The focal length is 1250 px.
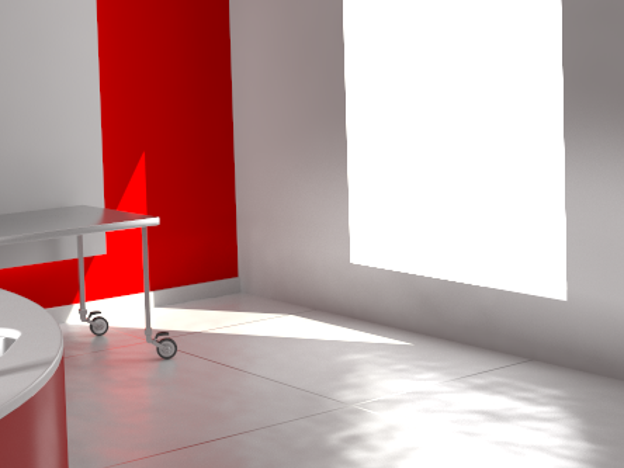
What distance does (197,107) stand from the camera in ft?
23.8

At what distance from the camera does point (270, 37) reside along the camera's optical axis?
7068 mm

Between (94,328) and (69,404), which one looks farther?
(94,328)

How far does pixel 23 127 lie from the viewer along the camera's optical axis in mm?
6191

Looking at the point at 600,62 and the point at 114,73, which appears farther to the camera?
the point at 114,73

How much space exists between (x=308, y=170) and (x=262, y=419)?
87.3 inches

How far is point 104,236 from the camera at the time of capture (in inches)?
259

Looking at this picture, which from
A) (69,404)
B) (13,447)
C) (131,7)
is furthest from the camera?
(131,7)

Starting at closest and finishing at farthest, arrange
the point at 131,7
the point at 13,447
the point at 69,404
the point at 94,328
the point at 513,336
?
the point at 13,447, the point at 69,404, the point at 513,336, the point at 94,328, the point at 131,7

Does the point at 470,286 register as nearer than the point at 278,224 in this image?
Yes

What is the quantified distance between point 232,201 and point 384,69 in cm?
130

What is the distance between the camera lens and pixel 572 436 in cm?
482

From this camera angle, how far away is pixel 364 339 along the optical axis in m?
6.34

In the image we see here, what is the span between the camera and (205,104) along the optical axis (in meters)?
7.29

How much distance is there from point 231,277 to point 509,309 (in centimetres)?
208

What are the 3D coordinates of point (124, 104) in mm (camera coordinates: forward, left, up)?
(6918, 1051, 723)

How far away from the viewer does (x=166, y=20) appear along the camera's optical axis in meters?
7.05

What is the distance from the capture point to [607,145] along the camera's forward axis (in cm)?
546

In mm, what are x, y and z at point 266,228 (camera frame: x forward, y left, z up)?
(7307, 268, 34)

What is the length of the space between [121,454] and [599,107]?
8.18 ft

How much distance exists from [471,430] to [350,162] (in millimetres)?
2180

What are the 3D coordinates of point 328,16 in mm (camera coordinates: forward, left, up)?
(6679, -89, 1169)

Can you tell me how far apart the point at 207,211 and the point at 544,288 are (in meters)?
2.20
